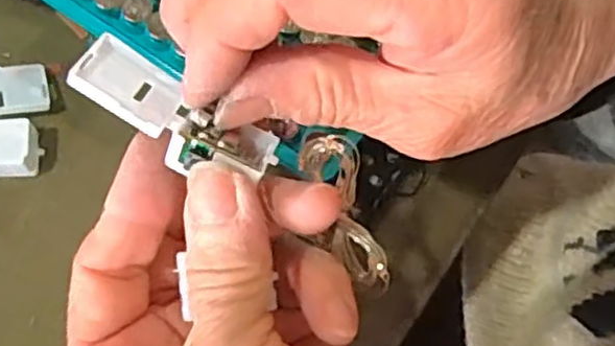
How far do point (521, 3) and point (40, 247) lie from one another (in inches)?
6.91

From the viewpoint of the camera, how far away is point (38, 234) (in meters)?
0.25

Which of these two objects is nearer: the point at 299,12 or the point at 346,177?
the point at 299,12

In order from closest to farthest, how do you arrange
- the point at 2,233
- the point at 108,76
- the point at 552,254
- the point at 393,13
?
the point at 393,13 < the point at 108,76 < the point at 2,233 < the point at 552,254

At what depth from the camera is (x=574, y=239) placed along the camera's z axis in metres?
0.37

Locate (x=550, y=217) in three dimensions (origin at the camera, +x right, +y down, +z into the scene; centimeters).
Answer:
(12.2, 2.3, 37.5)

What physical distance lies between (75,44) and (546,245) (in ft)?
0.79

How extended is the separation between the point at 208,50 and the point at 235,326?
6.4cm

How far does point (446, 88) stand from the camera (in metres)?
0.18

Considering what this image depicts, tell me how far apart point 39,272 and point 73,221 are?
21 millimetres

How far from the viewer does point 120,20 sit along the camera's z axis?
260 millimetres

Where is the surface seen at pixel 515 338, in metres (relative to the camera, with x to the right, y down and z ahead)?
(0.090, 0.072, 0.320)

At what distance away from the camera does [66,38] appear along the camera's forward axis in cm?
27.4

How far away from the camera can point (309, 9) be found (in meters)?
0.16

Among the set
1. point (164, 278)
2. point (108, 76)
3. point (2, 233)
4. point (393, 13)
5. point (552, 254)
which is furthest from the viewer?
point (552, 254)

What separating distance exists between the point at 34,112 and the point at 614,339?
230 millimetres

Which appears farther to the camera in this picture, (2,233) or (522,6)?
(2,233)

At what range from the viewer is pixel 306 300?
0.20 meters

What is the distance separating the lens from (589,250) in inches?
14.43

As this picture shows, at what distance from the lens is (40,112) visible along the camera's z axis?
260 millimetres

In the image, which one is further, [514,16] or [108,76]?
[108,76]

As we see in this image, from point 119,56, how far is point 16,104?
8.7 centimetres

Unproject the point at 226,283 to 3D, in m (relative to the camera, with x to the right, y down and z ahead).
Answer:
(-0.020, 0.027, 0.176)
